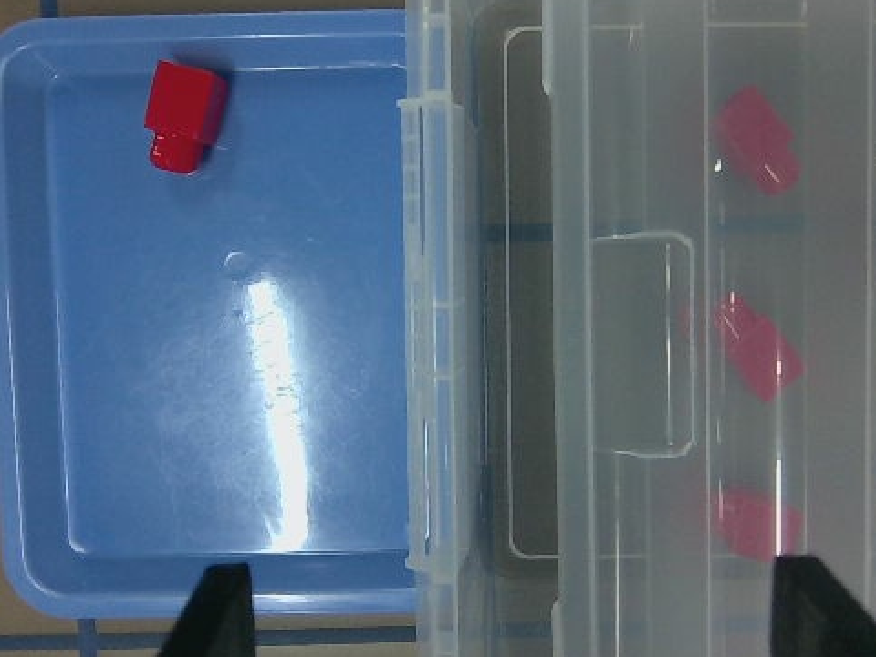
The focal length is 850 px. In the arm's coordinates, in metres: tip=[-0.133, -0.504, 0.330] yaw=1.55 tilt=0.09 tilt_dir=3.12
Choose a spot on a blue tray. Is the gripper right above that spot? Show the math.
Blue tray: at (181, 415)
Going straight down, the gripper lands at: (468, 361)
Offset right in the image ≈ -0.169 m
Offset up in the image ≈ -0.030 m
Image right, in the arm's axes = (cos(yaw), sin(yaw)) = (cos(1.55), sin(1.55)) = (0.021, 1.000)
Image up, in the arm's axes = (-sin(yaw), cos(yaw)) = (-1.000, 0.021)
Move = offset right × image right + offset up × image up = -0.169 × (0.021, 1.000) + (-0.030) × (-1.000, 0.021) = (0.026, -0.170) m
New position = tip + move = (-0.133, -0.504) + (0.026, -0.170) = (-0.107, -0.674) m
Length of the move = √(0.026² + (-0.170)²) = 0.172 m
Lined up (within 0.02 m)? 0.172 ≥ 0.02, so no
